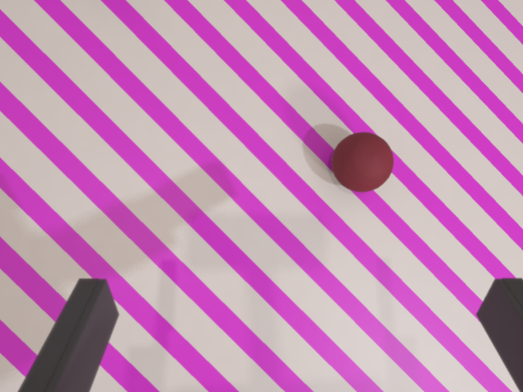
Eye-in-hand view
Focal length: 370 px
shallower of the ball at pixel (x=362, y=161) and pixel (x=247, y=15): the ball at pixel (x=362, y=161)
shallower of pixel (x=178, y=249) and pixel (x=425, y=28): pixel (x=178, y=249)
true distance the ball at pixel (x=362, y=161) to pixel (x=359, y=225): 4.7 centimetres
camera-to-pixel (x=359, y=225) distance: 22.1 centimetres
